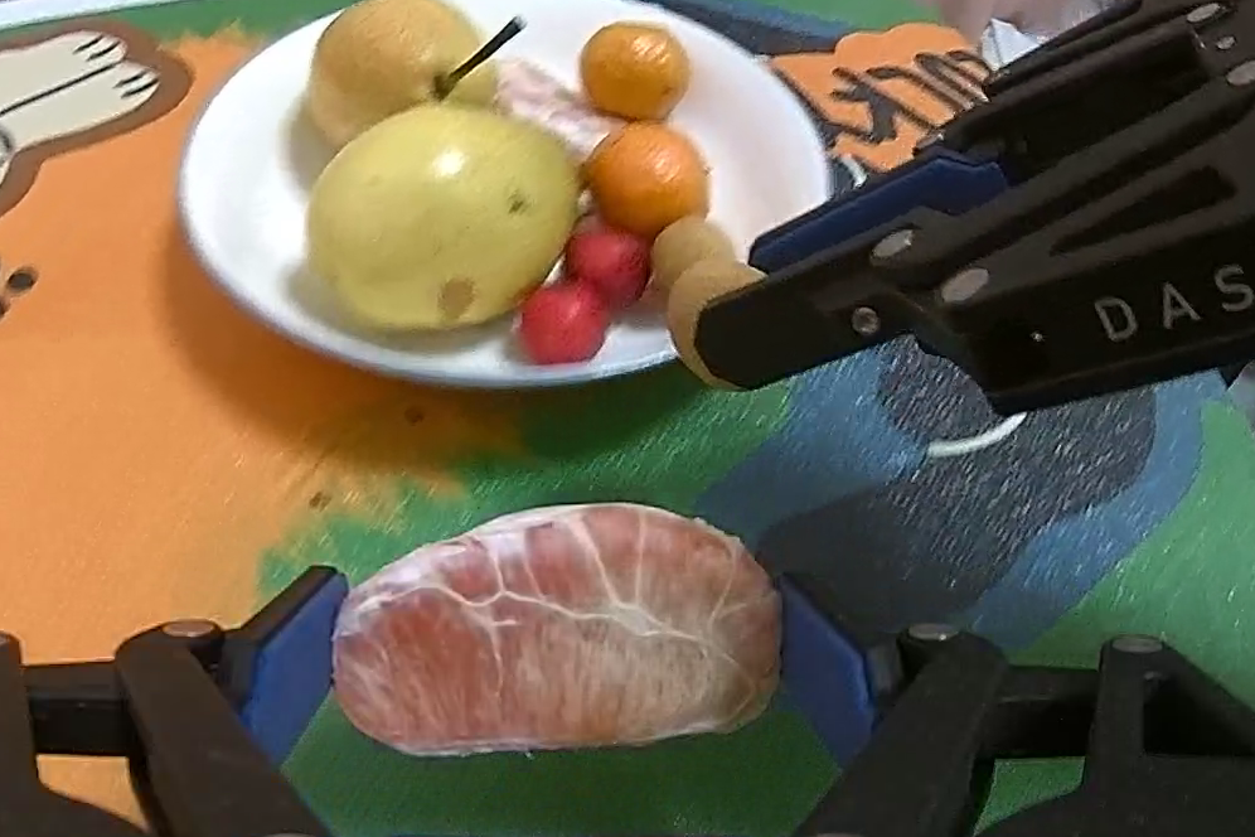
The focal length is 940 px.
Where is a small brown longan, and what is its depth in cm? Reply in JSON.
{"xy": [716, 276], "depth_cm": 18.5}
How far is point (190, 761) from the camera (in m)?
0.07
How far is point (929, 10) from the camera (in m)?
0.46
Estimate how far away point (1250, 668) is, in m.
0.21
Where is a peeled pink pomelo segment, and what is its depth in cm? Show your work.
Location: (611, 623)
Endpoints: (548, 508), (563, 748)
Size in the image = √((563 − 548)² + (748 − 508)²) = 240 px
Actual size ≈ 3.9 cm
Depth = focal length × actual size ÷ size in the image = 940 × 3.9 ÷ 240 = 15.3 cm
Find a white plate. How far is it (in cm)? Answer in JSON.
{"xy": [255, 156], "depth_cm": 29.6}
